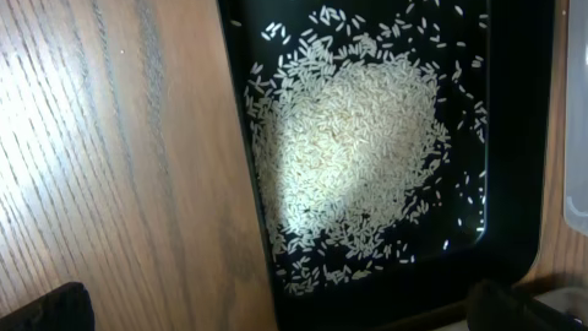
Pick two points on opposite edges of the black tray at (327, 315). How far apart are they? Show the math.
Actual size ≈ 19.1 cm
Edge pixels: (245, 142), (544, 142)
Apparent size = 544 - 245 = 299 px
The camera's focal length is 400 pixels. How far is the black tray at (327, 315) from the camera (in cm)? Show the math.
Depth = focal length × actual size / apparent size = 400 × 19.1 / 299 = 25.6 cm
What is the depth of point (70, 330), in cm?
8.9
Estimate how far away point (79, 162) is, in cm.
22.8
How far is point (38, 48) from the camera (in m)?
0.207
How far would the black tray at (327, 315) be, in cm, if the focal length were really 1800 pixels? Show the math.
Depth = focal length × actual size / apparent size = 1800 × 19.1 / 299 = 115.0 cm
